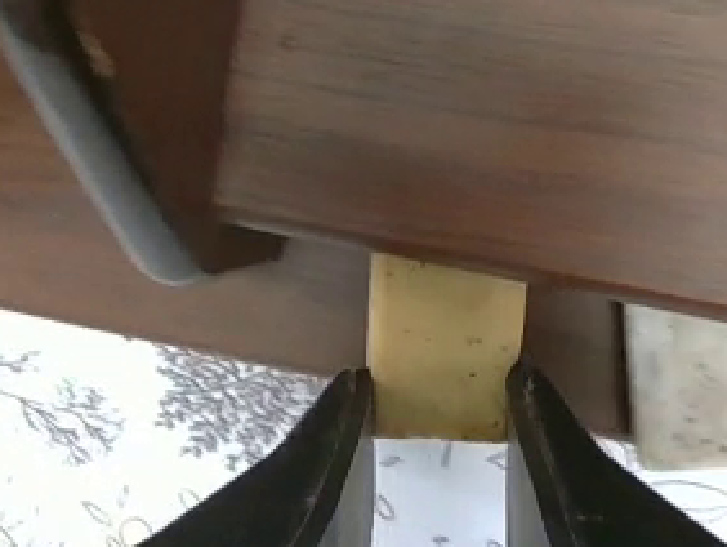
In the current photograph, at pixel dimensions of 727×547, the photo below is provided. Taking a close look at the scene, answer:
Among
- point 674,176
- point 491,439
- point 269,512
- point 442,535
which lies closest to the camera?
point 269,512

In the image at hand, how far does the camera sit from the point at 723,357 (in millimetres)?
140

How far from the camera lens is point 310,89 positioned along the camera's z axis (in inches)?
4.76

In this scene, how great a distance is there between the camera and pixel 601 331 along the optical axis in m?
0.150

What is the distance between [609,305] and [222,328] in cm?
6.2

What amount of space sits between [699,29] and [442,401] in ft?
0.203

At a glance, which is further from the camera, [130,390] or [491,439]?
[130,390]

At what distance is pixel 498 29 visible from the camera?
11.7 cm

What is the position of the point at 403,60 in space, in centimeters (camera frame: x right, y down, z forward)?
(0.5, -2.5, 11.9)

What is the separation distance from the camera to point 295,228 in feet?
0.406

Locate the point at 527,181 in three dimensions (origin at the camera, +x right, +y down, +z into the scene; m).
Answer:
(0.019, -0.011, 0.119)

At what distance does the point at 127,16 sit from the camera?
0.093 metres

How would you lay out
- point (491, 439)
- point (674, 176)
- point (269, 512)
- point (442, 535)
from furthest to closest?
point (442, 535)
point (491, 439)
point (674, 176)
point (269, 512)

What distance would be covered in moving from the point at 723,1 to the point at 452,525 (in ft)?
0.418

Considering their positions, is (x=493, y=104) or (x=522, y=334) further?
(x=522, y=334)

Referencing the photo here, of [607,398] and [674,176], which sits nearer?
[674,176]

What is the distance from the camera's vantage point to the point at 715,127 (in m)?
0.113

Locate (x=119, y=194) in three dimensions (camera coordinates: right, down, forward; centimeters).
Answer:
(-2.5, -0.8, 10.8)

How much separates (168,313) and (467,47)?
0.246 feet

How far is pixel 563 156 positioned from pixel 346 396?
0.041 metres

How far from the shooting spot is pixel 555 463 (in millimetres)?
104

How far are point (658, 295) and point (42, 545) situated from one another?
0.508 feet

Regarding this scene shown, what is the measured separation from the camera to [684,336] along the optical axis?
141 mm
